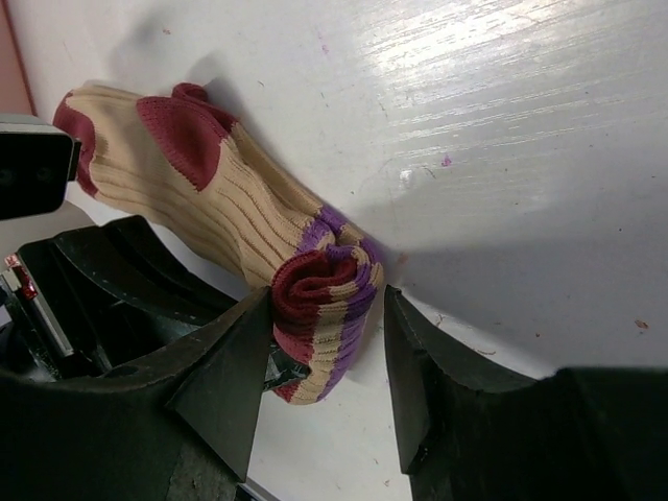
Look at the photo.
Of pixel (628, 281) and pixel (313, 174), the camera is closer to pixel (628, 281).
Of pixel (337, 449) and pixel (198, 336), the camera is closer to pixel (198, 336).
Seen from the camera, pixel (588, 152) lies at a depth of 9.7 cm.
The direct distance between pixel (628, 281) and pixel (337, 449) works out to 19.6 cm.
